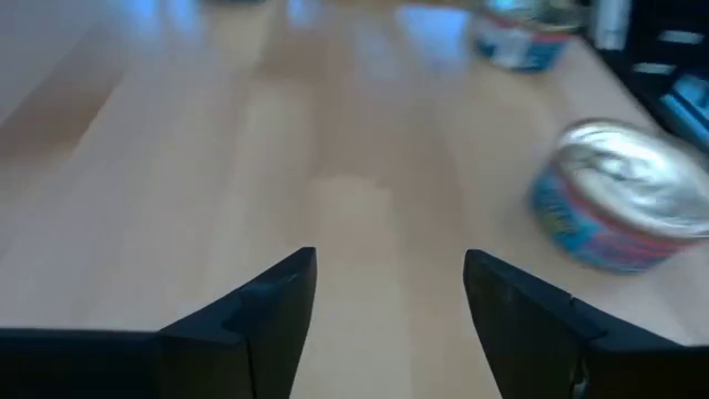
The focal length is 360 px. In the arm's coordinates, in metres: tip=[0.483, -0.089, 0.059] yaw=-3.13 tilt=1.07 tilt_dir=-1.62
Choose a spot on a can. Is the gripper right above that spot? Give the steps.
Can: at (618, 193)
Going straight down, the gripper lands at: (367, 341)
Offset right in the picture: about 0.123 m
Offset up in the picture: about 0.062 m
Picture right, in the arm's axes = (cos(yaw), sin(yaw)) = (cos(-3.13), sin(-3.13)) = (-1.000, -0.012)
Picture up, in the arm's axes = (-sin(yaw), cos(yaw)) = (0.012, -1.000)
Move = offset right * picture right + offset up * picture up = 0.123 * (-1.000, -0.012) + 0.062 * (0.012, -1.000) = (-0.122, -0.063) m
Target = tip + move = (0.483, -0.089) + (-0.122, -0.063) = (0.361, -0.152) m
Length of the move = sqrt((-0.122)^2 + (-0.063)^2) = 0.137 m
Lined up (within 0.02 m)? 0.137 >= 0.02, so no
